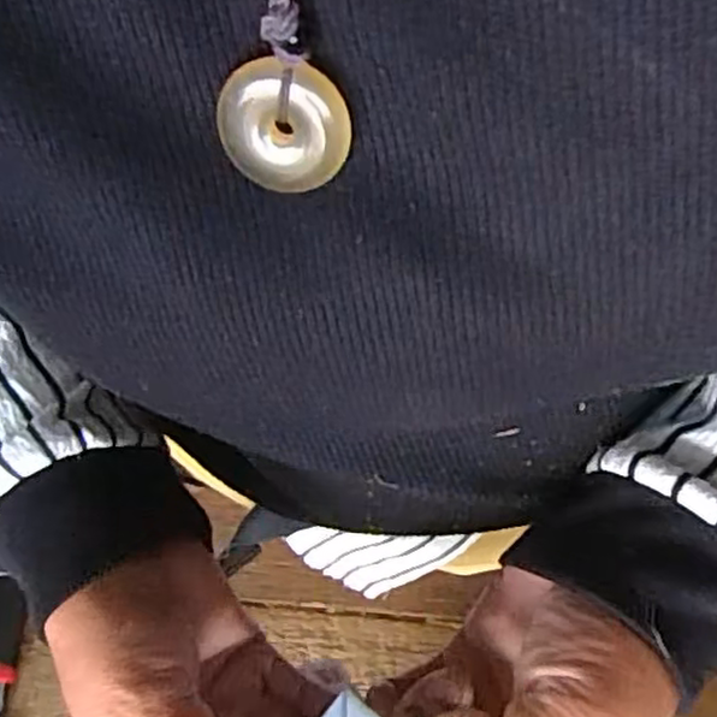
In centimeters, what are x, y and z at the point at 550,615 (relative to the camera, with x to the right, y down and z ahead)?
(5.7, 7.8, 24.8)

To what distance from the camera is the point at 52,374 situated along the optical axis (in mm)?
307

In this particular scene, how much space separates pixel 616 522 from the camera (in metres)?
0.26

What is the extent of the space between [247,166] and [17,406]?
156 millimetres

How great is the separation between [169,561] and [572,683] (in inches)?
5.72

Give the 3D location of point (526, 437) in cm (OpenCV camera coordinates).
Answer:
(5.4, 2.7, 27.7)

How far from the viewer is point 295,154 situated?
187mm

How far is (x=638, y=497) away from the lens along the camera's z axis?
26.0cm

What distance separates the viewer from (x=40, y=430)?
0.930 feet

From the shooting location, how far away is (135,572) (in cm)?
28.0

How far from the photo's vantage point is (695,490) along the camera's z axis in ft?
0.83

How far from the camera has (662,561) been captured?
0.807 feet

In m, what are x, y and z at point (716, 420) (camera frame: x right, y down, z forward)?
(0.108, 0.021, 0.264)

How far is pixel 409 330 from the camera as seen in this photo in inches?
10.08
